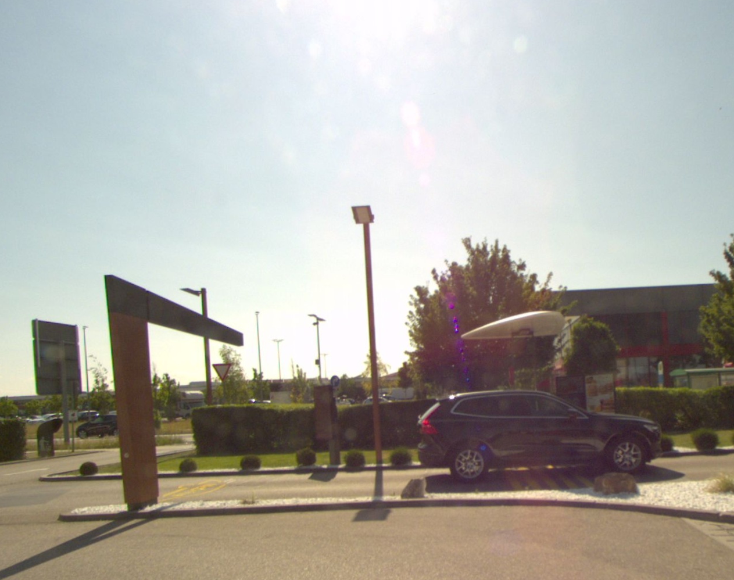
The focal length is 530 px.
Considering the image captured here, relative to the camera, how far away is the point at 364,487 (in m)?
9.92

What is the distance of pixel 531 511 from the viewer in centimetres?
623

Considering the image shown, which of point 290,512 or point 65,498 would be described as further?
point 65,498

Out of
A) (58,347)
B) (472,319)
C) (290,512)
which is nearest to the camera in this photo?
(290,512)

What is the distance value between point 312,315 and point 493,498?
2585cm

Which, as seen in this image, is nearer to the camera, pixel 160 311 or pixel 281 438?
pixel 160 311

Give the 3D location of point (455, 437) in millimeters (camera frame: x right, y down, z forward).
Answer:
(1600, 2558, 8973)

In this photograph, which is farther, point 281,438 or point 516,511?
point 281,438

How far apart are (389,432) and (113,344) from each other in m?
10.2

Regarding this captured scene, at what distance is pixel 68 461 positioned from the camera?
19880mm

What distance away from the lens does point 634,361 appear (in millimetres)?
61056

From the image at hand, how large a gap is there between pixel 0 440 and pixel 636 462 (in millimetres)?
19739

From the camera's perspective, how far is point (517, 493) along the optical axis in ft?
26.9

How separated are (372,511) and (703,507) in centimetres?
443

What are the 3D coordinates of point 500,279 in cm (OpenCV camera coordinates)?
(413, -37, 1584)

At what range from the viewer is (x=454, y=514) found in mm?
6448

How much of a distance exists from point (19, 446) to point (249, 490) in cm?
1312

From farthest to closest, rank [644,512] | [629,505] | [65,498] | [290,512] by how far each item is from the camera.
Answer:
[65,498] > [290,512] > [629,505] > [644,512]

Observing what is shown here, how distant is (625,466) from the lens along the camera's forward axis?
8295mm

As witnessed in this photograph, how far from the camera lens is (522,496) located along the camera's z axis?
785 centimetres

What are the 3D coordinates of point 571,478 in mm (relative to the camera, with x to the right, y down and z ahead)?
(3979, 3542, 9260)

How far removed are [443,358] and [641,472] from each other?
7.73 meters

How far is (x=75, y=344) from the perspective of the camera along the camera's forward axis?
3029cm
